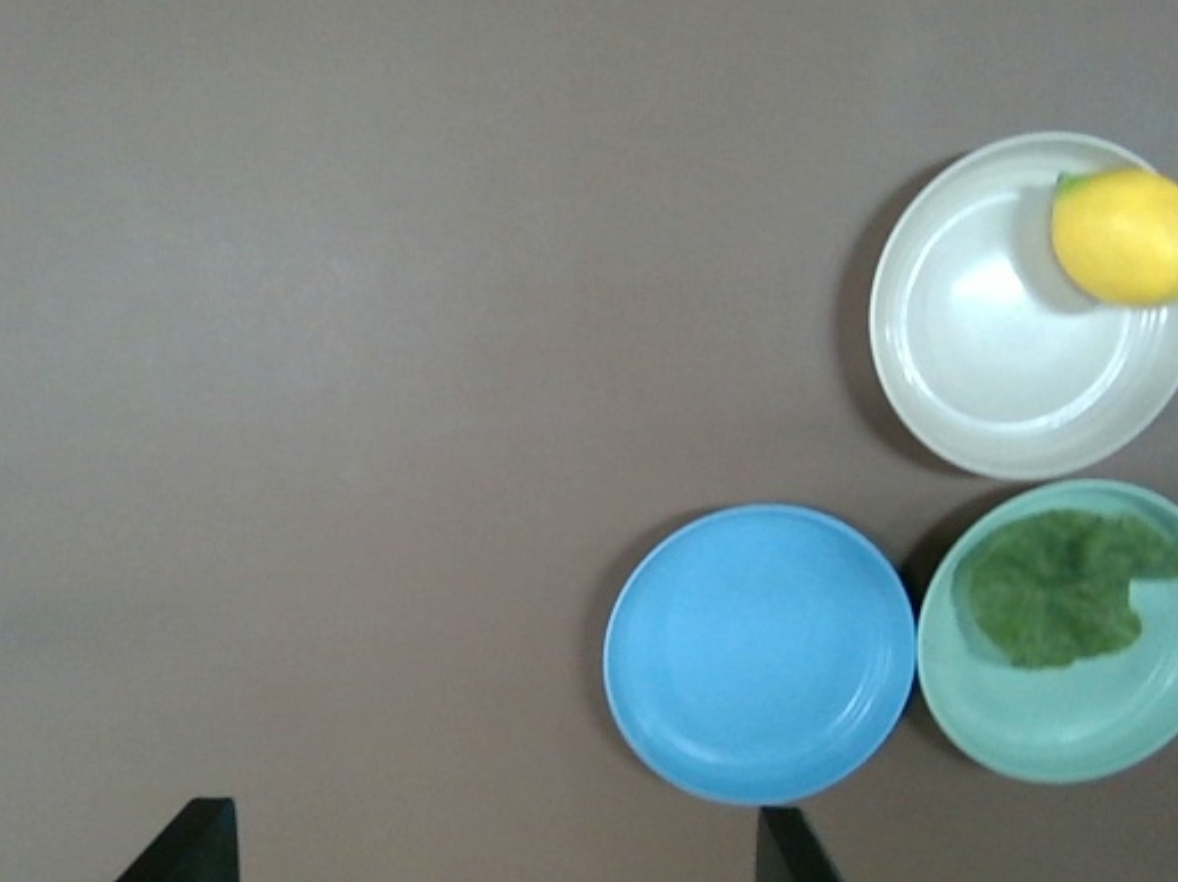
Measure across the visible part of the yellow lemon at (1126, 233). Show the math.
Actual size ~ 8.0 cm
Edges: (1126, 162), (1126, 308)
Size in pixels = 308 - 162 = 146 px
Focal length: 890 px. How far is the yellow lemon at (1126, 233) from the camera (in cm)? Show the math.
Distance = focal length * actual size / size in pixels = 890 * 8.0 / 146 = 48.8 cm
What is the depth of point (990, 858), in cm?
60.7
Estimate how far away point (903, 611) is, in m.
0.552
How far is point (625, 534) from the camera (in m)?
0.568
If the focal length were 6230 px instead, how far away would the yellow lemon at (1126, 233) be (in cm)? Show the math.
Distance = focal length * actual size / size in pixels = 6230 * 8.0 / 146 = 341.4 cm
